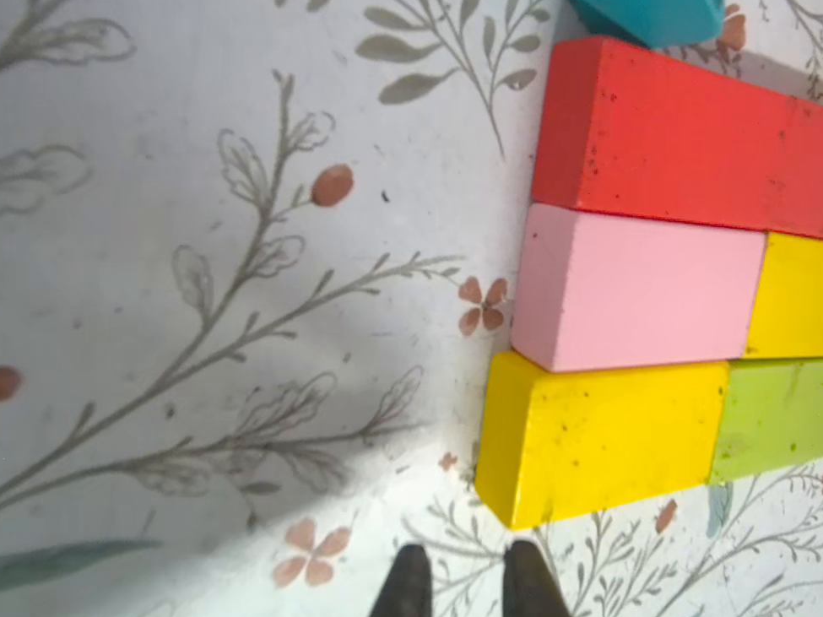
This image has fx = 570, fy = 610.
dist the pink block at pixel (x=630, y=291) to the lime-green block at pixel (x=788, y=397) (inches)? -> 2.7 inches
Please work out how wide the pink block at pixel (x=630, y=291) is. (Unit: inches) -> 1.1 inches
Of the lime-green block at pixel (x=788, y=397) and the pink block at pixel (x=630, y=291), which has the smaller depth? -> the pink block
